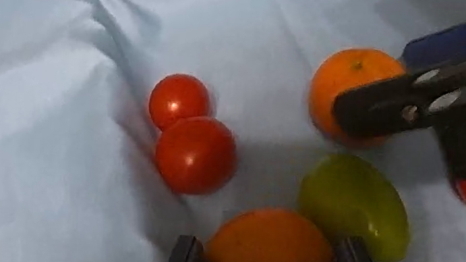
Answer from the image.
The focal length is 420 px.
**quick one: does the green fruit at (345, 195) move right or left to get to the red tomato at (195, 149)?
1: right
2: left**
2

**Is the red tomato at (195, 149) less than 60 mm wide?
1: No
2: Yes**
2

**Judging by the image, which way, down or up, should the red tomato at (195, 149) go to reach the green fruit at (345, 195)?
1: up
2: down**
2

